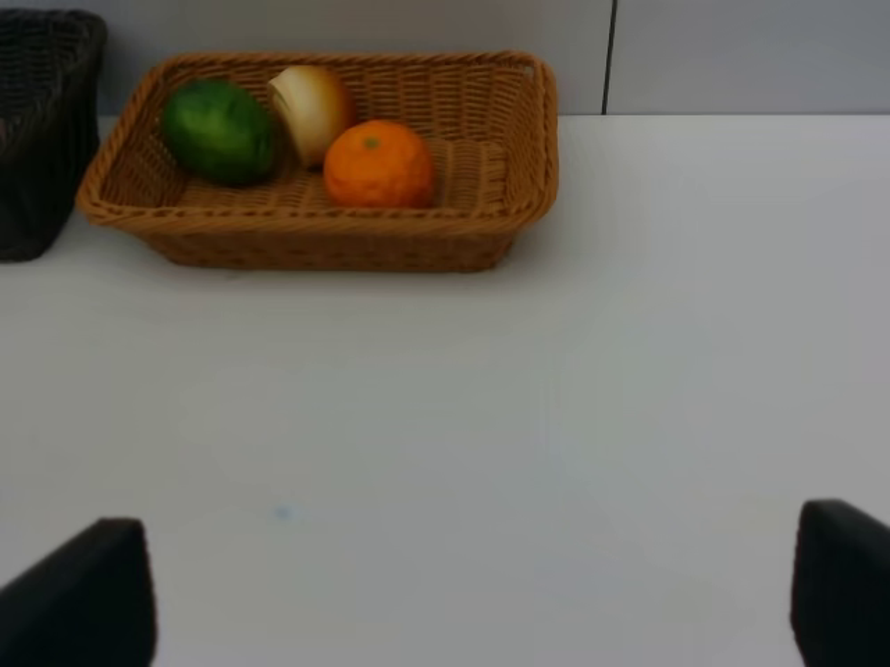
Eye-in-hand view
<question>What is the maximum extent of the tan basket at column 515, row 152?</question>
<answer>11.5 inches</answer>
<question>camera to the dark basket at column 42, row 125 distance pls</question>
<answer>20.6 inches</answer>
<question>Before I do anything, I need to know how wide the green fruit is.</question>
<answer>3.0 inches</answer>
<question>So how far away from us is the tan basket at column 515, row 152 in this picture?</question>
<answer>23.3 inches</answer>
